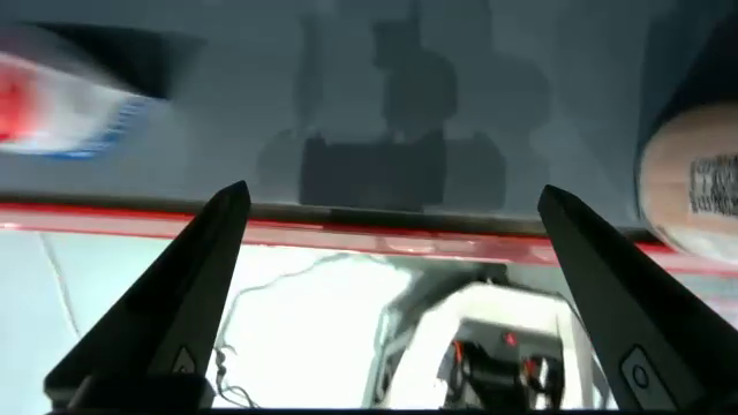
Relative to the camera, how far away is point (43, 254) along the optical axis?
0.765 ft

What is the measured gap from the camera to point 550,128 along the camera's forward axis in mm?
203

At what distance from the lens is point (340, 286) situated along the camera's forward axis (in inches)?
9.11

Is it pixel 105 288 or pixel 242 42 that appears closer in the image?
pixel 242 42

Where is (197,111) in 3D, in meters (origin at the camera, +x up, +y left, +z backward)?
(0.055, 0.094, -0.203)

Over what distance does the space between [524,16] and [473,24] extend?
2.7 centimetres

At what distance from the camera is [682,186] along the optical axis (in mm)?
171

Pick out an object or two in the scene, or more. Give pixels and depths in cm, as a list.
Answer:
- paper roll (692, 173): 16.5 cm

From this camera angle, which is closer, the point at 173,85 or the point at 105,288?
the point at 173,85

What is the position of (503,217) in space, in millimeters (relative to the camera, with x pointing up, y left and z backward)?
(-3, -71, -204)

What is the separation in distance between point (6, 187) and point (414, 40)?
23.8cm

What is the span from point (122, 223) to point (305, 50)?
0.139 metres

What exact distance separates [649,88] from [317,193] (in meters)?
0.187

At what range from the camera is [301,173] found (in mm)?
204

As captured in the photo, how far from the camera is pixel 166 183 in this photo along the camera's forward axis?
0.205 meters

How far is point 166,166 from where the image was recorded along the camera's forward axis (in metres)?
0.204

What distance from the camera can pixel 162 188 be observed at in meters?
0.205
